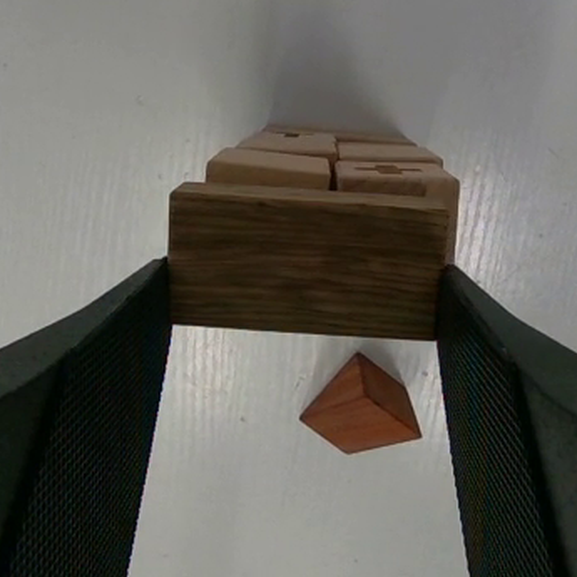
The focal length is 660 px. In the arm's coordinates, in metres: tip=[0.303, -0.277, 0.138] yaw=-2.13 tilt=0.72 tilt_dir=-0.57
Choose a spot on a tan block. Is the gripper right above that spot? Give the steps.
Tan block: at (238, 166)
Going straight down, the gripper lands at: (304, 274)
Gap right in the picture ≈ -0.016 m
Gap up in the picture ≈ 0.023 m
Picture right, in the arm's axes = (cos(yaw), sin(yaw)) = (cos(-2.13), sin(-2.13)) = (-0.531, -0.848)
Picture up, in the arm's axes = (-sin(yaw), cos(yaw)) = (0.848, -0.531)
Move = gap right · picture right + gap up · picture up = -0.016 · (-0.531, -0.848) + 0.023 · (0.848, -0.531) = (0.028, 0.001) m
Goal = tip + move = (0.303, -0.277) + (0.028, 0.001) = (0.331, -0.276) m
Distance to move = √(0.028² + 0.001²) = 0.028 m
Lined up (within 0.02 m)? 0.028 ≥ 0.02, so no
